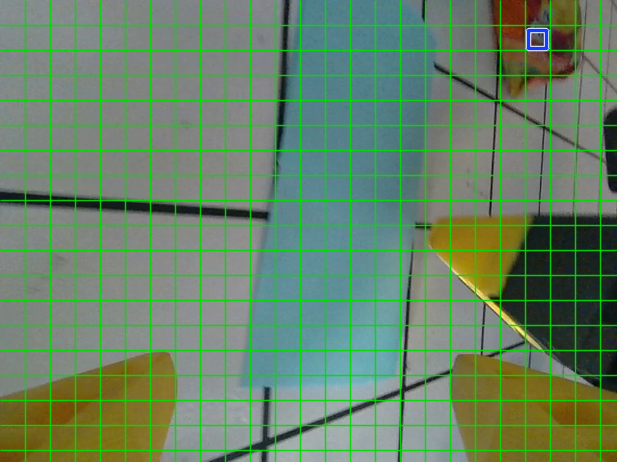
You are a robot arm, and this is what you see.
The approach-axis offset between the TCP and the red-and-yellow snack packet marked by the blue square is 24.3cm.
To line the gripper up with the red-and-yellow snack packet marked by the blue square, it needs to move 16.6cm right.
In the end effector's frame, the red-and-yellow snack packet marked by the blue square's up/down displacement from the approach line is 7.6cm up.
